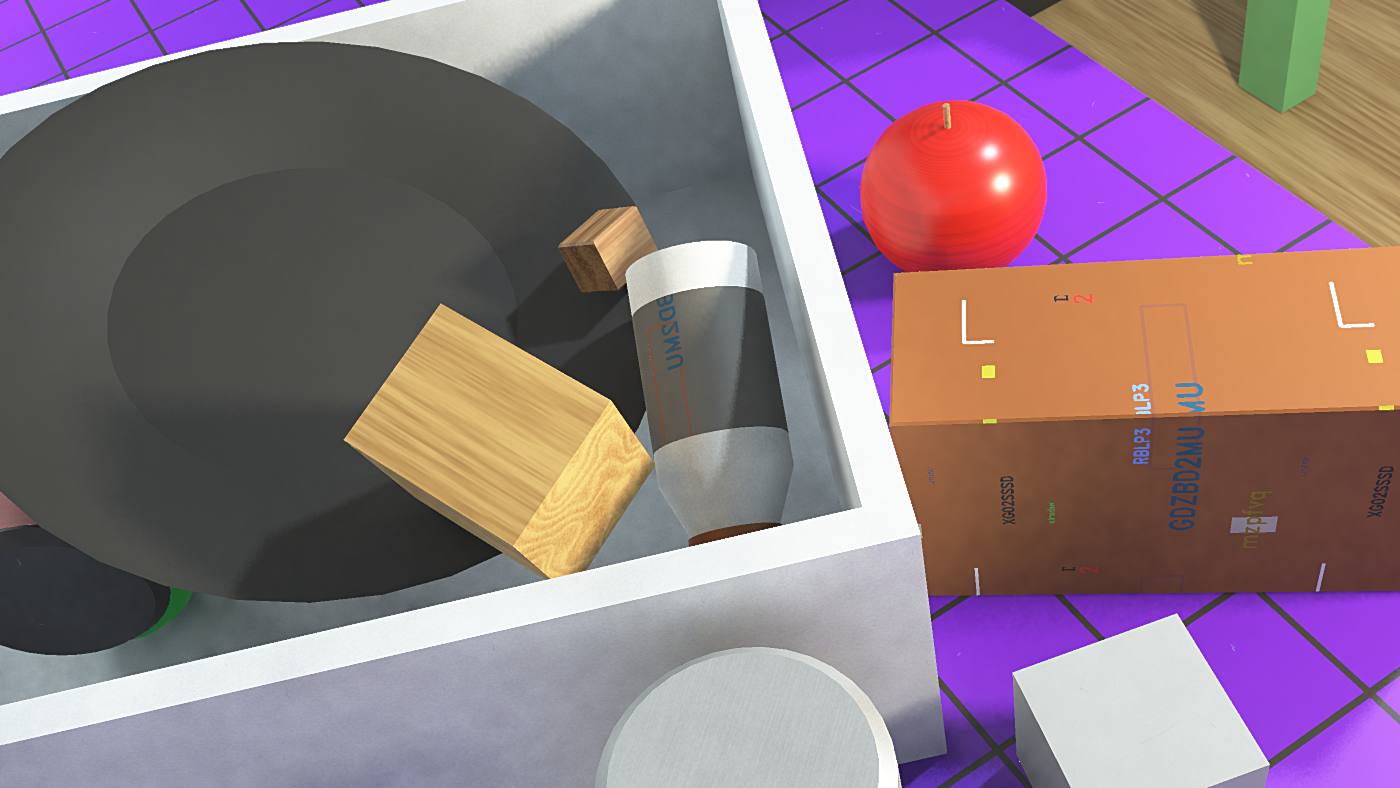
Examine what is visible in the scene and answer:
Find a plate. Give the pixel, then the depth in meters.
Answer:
(276, 306), 0.506 meters

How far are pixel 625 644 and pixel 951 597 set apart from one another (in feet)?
0.494

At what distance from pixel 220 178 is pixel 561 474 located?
21.4cm

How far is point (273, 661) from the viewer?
0.395m

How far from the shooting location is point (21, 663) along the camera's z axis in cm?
55.9

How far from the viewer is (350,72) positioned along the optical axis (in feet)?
1.829

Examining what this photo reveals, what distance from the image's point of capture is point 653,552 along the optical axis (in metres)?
0.540

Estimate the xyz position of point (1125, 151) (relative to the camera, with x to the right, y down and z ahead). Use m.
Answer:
(0.178, -0.102, 0.633)

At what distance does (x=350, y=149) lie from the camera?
0.549 metres

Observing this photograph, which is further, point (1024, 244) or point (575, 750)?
point (1024, 244)

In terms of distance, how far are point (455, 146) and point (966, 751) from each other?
0.278 m

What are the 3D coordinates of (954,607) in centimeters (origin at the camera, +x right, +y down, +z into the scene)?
(8.5, 7.2, 50.7)

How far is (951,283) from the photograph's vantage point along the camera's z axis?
18.68 inches

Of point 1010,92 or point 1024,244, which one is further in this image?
point 1010,92

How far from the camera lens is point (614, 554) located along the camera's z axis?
0.543 metres

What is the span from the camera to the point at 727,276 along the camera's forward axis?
1.541 feet

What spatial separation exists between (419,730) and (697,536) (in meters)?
0.100

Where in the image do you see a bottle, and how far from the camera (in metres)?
[711,388], 0.458 metres

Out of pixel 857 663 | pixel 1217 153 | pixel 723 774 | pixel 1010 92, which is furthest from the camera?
pixel 1010 92
